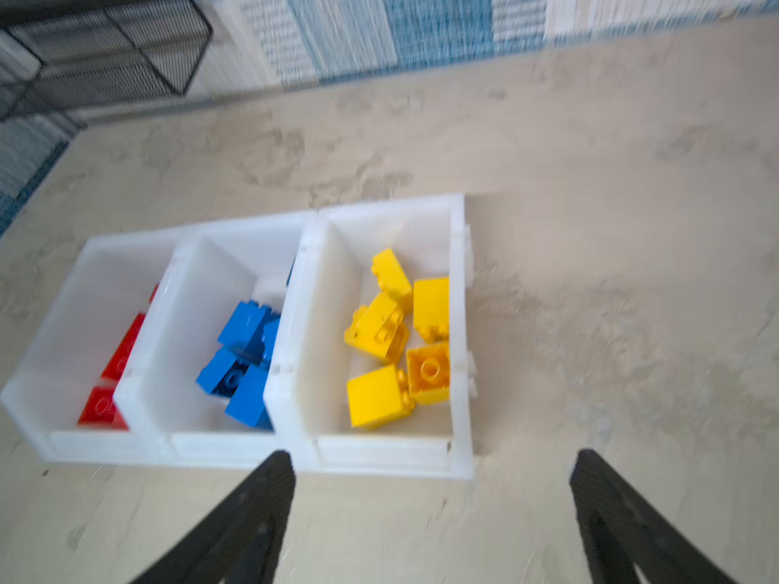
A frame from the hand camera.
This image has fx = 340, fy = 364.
Prompt: Based on the image, is the yellow brick @ (381,403) more than 0.02 meters across? (Y/N)
Response: Y.

Prompt: Horizontally in the photo, is the path from the small blue lego @ (222,375) to the yellow brick @ (381,403) to the right or to the left?
Response: right

